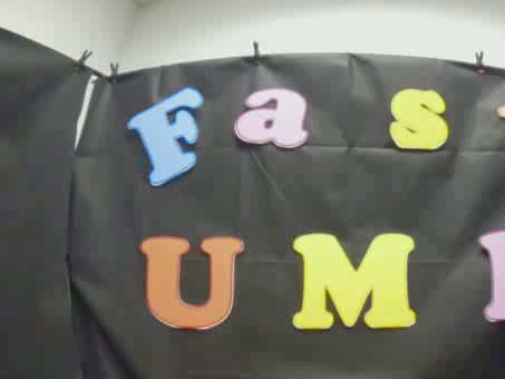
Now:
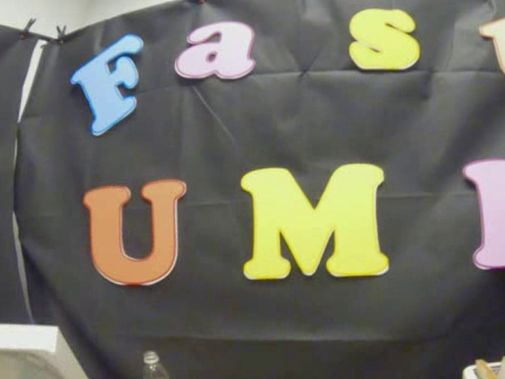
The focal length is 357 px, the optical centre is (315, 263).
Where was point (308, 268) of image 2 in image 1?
[348, 320]
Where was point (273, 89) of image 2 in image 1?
[324, 161]
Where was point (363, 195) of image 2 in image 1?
[397, 261]
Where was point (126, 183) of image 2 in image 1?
[185, 235]
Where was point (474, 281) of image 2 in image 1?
[484, 331]
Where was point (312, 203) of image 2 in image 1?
[354, 266]
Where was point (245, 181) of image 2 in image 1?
[297, 243]
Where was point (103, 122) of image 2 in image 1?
[162, 173]
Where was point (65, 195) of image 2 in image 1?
[119, 239]
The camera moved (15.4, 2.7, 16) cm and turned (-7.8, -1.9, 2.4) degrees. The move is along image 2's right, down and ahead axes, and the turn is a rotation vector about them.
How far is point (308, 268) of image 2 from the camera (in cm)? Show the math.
Same point in image 1: (348, 320)
Lens distortion: too large to triangulate
Depth by eye ≈ 86.3 cm
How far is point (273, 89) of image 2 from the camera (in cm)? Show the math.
Same point in image 1: (324, 161)
Lens distortion: too large to triangulate
Depth by eye ≈ 85.1 cm
